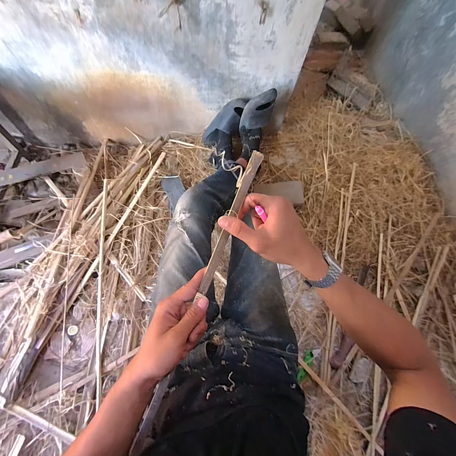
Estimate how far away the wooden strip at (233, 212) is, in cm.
34.3
